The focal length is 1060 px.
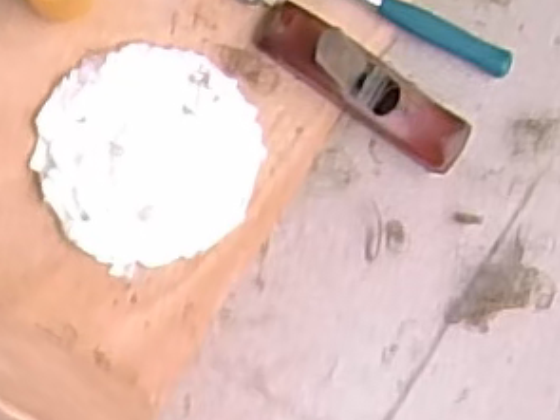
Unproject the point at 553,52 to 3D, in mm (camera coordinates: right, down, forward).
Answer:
(240, -138, 933)

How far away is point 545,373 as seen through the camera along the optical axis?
0.927 m

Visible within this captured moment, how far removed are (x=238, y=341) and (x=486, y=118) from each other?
0.286 meters

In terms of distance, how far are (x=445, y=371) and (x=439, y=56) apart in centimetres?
27.0

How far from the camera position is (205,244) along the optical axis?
886mm

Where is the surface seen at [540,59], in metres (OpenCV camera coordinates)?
(0.228, -0.131, 0.932)

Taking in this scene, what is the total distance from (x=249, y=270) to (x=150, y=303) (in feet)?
0.283

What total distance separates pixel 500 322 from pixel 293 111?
25.3cm

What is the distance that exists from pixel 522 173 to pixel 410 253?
0.122 metres

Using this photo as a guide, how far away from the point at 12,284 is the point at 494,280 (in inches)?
15.93

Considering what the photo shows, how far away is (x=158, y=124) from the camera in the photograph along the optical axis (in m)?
0.873

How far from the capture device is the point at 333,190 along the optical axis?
0.904 m

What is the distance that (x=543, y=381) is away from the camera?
92.7cm

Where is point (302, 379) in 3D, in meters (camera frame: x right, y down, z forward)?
(0.019, 0.142, 0.903)

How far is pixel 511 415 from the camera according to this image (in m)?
0.923

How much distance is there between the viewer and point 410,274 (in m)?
0.911

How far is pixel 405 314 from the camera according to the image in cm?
91.2

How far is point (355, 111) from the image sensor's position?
90.0cm
